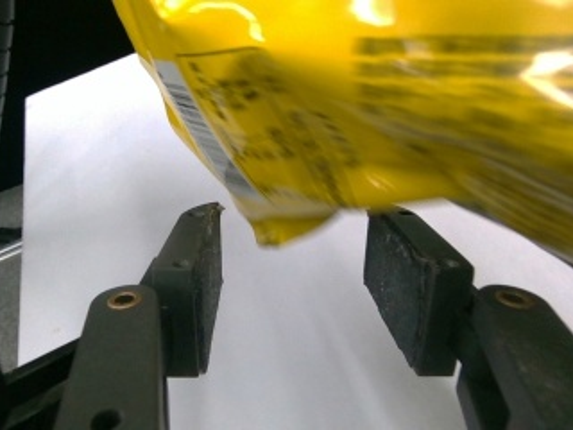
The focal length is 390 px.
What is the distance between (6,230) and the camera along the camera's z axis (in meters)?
1.093

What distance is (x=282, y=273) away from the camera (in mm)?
185

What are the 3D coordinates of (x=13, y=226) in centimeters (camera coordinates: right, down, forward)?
(-80.6, 3.5, 109.8)

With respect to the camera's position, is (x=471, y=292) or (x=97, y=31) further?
(x=97, y=31)

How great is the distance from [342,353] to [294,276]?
41 millimetres

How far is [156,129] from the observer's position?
0.887ft

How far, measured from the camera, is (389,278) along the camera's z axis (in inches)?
3.63

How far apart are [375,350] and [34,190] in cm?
23.5

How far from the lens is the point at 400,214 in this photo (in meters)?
0.097

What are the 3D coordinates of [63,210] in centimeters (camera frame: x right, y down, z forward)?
(-13.8, -0.3, 23.4)

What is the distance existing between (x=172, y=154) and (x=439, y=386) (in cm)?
19.6

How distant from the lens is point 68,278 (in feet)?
0.657

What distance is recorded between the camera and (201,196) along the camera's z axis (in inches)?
8.79

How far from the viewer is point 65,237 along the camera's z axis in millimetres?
220

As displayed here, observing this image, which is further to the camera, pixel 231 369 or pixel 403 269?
pixel 231 369

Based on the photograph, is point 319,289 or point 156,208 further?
point 156,208

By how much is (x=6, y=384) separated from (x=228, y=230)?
150mm
